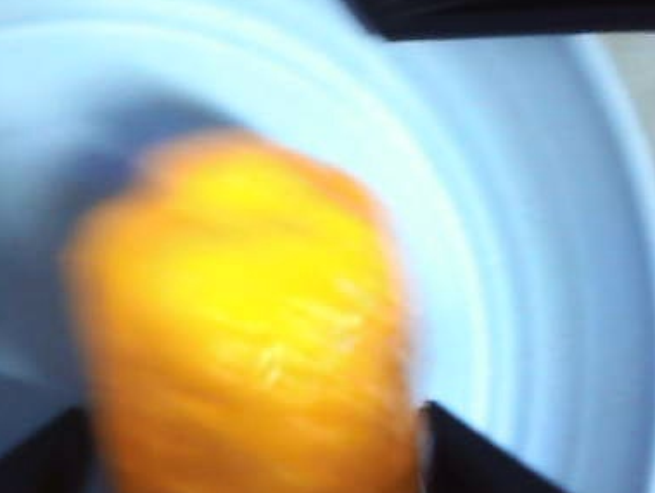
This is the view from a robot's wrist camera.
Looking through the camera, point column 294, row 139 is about 6.4 in away.
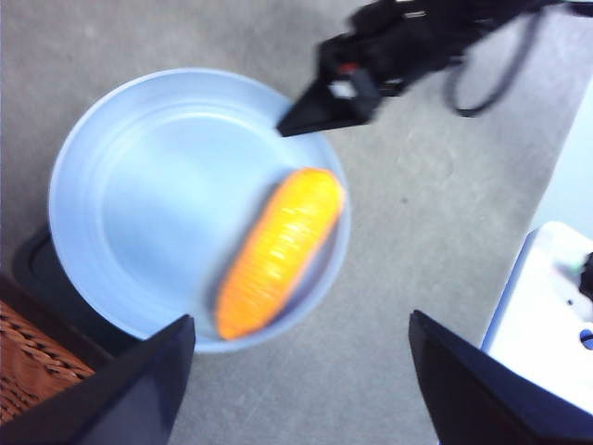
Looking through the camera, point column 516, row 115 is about 20.4 in away.
